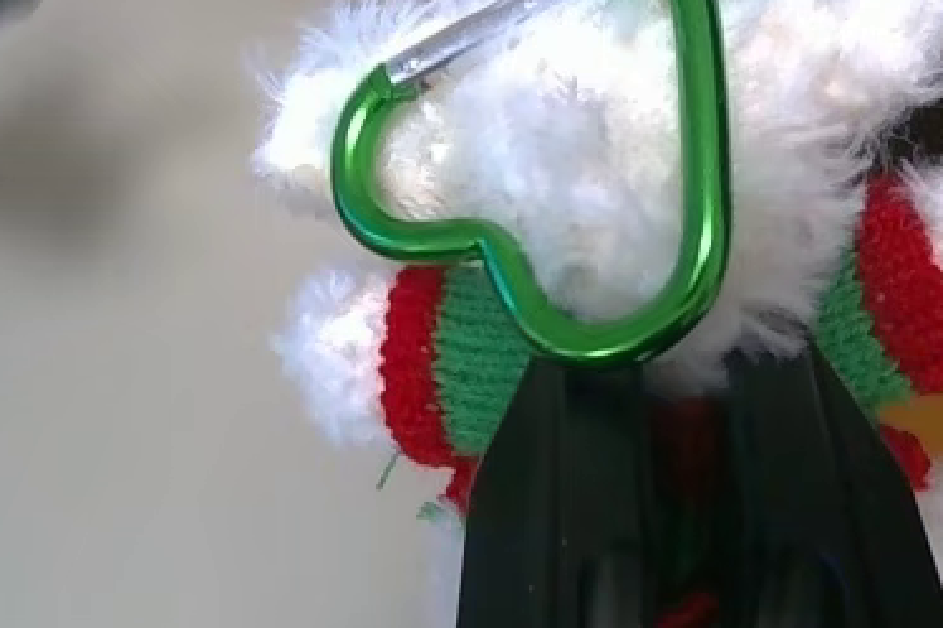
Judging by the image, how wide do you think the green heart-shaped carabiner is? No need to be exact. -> I'd put it at 3 cm.
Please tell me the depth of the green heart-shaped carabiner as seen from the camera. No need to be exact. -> 8 cm, roughly.
